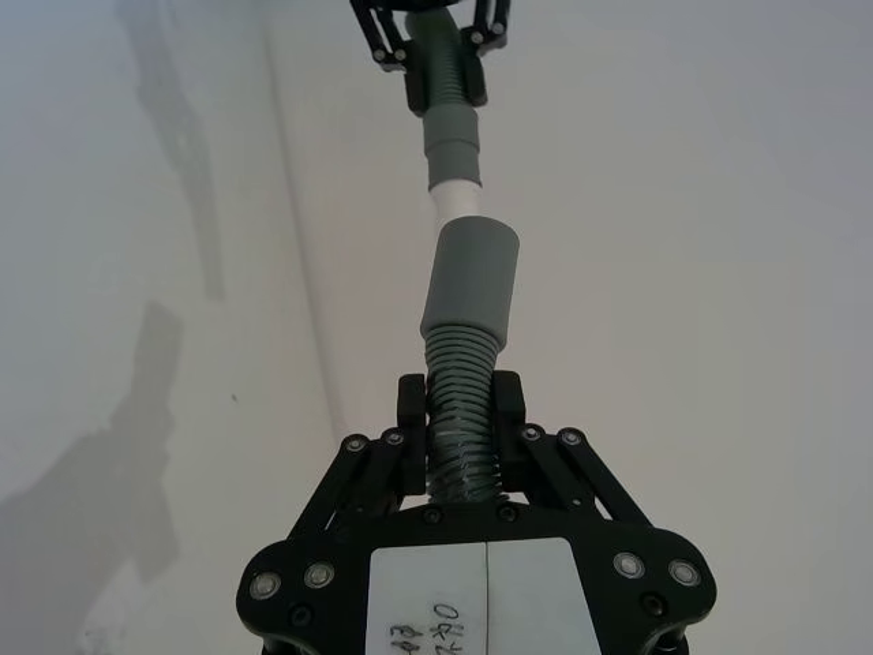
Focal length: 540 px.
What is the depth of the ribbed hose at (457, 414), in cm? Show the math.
Physical span ≈ 1.8 cm
Opposite edges: (430, 414), (490, 414)
Apparent span = 490 − 430 = 60 px
Distance = focal length × physical span / apparent span = 540 × 1.8 / 60 = 16.2 cm
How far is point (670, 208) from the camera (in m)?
0.517
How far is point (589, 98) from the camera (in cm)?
55.2
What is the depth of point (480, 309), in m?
0.171
